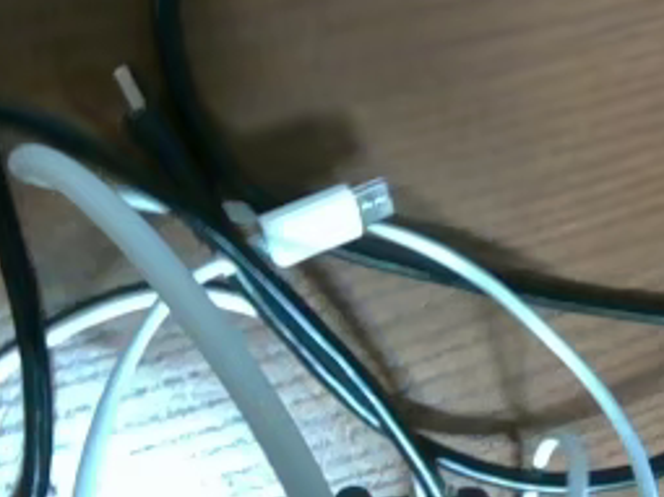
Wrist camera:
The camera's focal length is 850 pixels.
Question: Between the spot at (272, 27) and the spot at (649, 365), which is at greater depth?
Answer: the spot at (649, 365)

Question: For this image, determine the depth of the spot at (660, 37). Give it in mm.
Answer: 173mm

Question: Can you tell how far the spot at (352, 232) is from the camera (mm)?
Answer: 150mm

Question: Order the spot at (376, 14) and the spot at (647, 305) by distance to the camera: which is closest?
Answer: the spot at (376, 14)

Question: What distance is the spot at (277, 225) from the camera at (mm)?
Answer: 146mm

